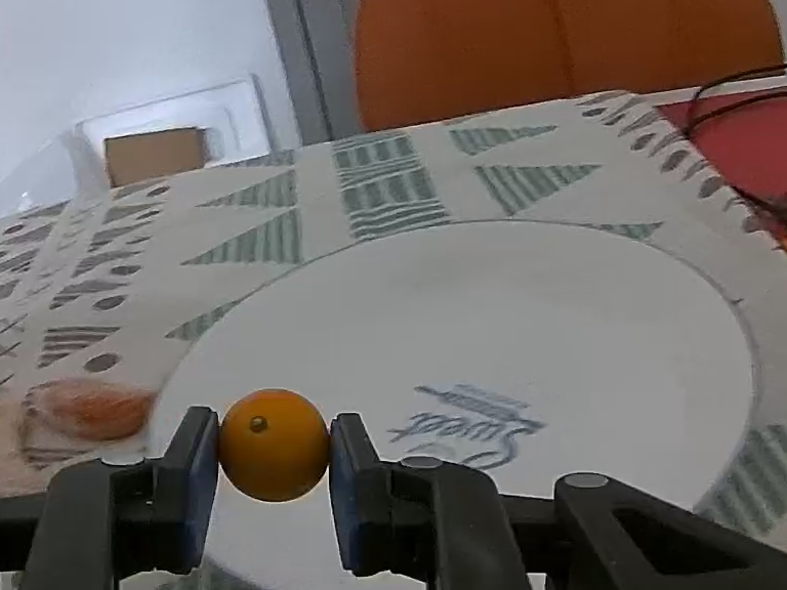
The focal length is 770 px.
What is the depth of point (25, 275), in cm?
51.5
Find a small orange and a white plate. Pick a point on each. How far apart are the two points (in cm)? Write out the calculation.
Small orange: pixel (271, 438), depth: about 12.7 cm
White plate: pixel (527, 351), depth: about 29.3 cm
Gap across the image: about 10.0 cm
Depth gap = 29.3 - 12.7 = 16.6 cm
Straight-line distance = sqrt(gap across the image^2 + depth gap^2) = sqrt(10.0^2 + 16.6^2) = 19.4 cm
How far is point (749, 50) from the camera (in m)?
0.68
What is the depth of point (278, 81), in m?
1.81
